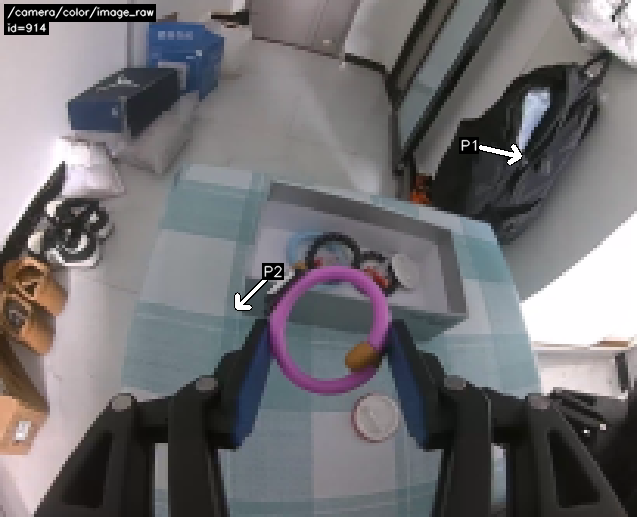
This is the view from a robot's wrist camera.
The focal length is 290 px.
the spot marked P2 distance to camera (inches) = 9.2
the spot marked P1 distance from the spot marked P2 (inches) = 19.5
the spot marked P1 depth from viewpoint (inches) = 15.7
